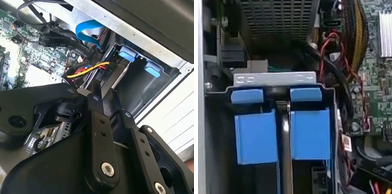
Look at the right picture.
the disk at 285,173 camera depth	19.8 centimetres
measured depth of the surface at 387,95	33.5 centimetres
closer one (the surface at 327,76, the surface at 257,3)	the surface at 257,3
